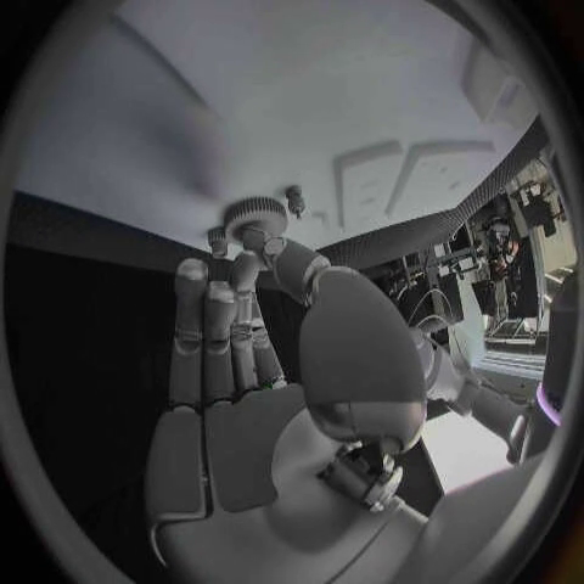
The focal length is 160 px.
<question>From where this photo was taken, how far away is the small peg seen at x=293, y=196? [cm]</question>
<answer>12.1 cm</answer>
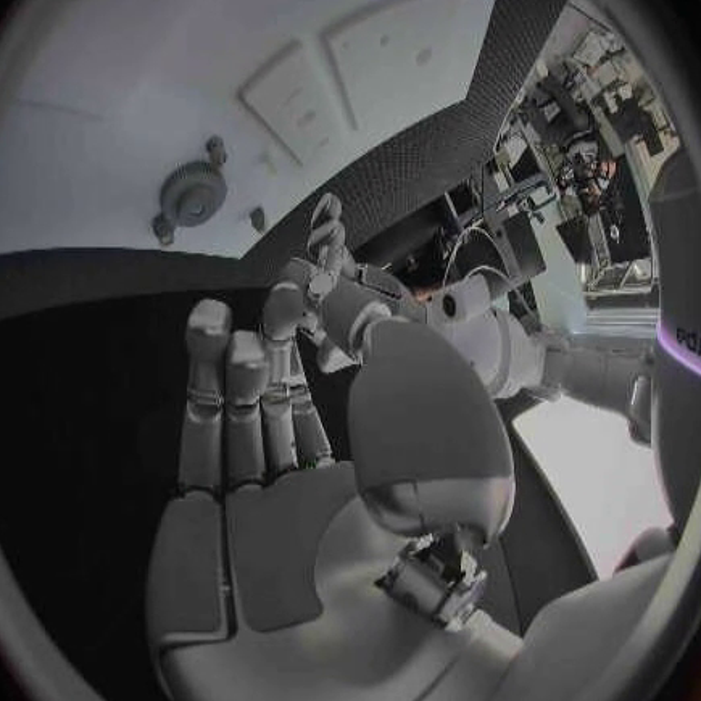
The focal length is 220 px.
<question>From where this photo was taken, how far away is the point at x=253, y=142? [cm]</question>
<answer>14.0 cm</answer>
